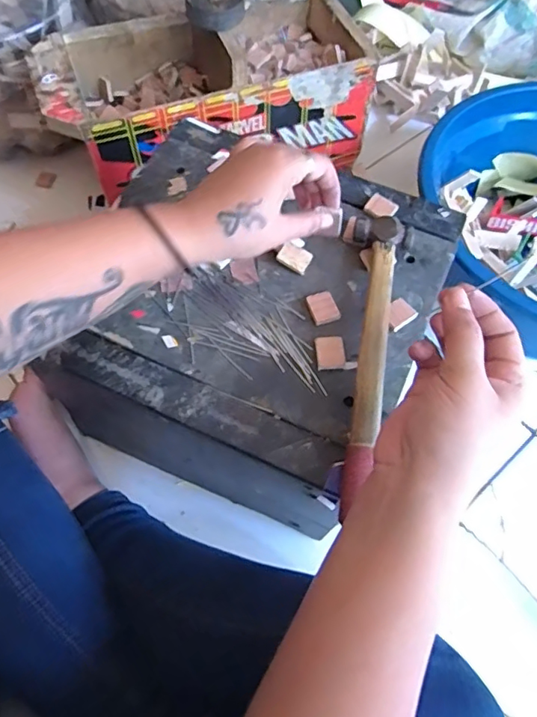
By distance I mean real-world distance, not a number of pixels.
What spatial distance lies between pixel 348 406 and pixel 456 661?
6.91 inches

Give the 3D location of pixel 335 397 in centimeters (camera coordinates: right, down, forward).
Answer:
(4.8, 2.8, 37.1)

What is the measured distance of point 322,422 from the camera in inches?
14.23

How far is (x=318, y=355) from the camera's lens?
0.382 metres

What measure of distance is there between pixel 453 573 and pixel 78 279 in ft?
1.466

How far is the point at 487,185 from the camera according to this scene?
2.349 ft

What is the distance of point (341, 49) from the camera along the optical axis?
0.636 metres

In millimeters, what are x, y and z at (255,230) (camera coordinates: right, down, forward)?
(-9, -86, 347)

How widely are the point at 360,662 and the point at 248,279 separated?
27.6 cm

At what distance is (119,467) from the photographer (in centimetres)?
55.3

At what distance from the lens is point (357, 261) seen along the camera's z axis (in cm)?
42.9

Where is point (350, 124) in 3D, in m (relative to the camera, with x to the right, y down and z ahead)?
(0.106, -0.302, 0.671)

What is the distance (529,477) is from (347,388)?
31.3 centimetres

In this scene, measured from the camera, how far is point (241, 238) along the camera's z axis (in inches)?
13.65

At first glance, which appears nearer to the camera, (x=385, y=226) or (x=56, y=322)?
(x=56, y=322)

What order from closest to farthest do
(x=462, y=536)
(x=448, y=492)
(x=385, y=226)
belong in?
(x=448, y=492)
(x=385, y=226)
(x=462, y=536)

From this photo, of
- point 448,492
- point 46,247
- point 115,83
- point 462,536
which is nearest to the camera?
point 448,492

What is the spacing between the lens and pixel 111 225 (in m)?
0.322

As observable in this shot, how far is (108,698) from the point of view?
395 mm

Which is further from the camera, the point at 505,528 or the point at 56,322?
the point at 505,528

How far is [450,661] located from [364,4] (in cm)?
95.2

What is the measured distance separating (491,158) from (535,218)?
0.133 metres
